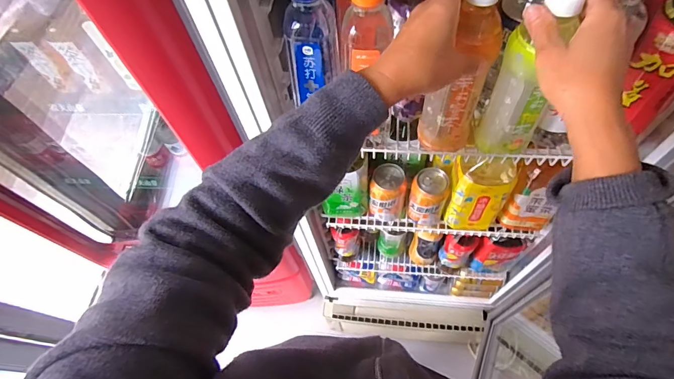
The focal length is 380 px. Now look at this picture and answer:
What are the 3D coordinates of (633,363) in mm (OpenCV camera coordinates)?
(201, 118, 258)

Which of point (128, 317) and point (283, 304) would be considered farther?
point (283, 304)

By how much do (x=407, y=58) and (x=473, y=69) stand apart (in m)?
0.083

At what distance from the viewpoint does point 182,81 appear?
48.4 centimetres

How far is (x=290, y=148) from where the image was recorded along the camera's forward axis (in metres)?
0.293

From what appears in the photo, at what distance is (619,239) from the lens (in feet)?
0.881

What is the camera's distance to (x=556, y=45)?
0.305 m

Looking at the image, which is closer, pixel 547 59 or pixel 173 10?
pixel 547 59

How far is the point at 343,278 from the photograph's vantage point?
3.650ft

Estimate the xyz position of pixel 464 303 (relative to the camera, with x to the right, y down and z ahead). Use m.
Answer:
(0.373, 0.334, 1.116)

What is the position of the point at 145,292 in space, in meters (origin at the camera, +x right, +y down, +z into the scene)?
(-0.119, 0.064, 0.236)

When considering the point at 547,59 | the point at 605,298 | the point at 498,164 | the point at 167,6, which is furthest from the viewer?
the point at 498,164

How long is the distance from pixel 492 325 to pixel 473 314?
7.2 cm

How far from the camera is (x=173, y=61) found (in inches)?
18.05

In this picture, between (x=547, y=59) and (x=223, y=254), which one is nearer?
(x=223, y=254)

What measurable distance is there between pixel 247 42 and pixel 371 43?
0.398 feet

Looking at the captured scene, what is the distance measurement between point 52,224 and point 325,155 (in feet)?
4.264

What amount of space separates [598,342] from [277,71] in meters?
0.398

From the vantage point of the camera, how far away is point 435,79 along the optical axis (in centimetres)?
31.6

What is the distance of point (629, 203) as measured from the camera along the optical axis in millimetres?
267

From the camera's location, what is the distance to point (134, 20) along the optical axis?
393mm

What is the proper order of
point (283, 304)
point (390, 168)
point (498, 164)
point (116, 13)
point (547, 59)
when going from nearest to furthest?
point (547, 59) → point (116, 13) → point (498, 164) → point (390, 168) → point (283, 304)

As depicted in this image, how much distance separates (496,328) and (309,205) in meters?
0.954
